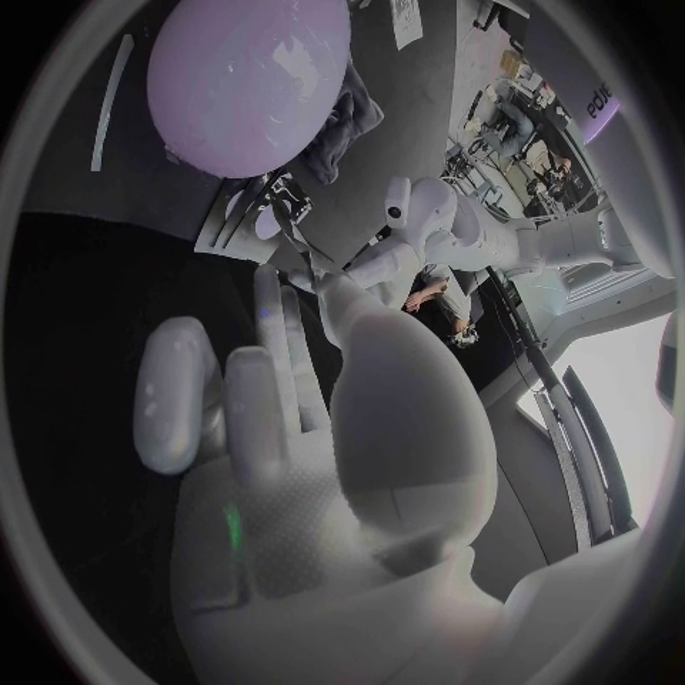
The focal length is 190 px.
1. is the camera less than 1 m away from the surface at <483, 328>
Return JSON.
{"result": false}
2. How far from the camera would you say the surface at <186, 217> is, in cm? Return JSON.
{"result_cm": 22.6}
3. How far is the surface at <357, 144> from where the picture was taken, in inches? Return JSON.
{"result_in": 12.5}
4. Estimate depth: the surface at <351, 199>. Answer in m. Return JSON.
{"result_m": 0.447}
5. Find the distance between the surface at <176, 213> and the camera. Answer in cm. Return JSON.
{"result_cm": 20.8}
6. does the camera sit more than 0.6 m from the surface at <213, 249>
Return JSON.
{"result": false}
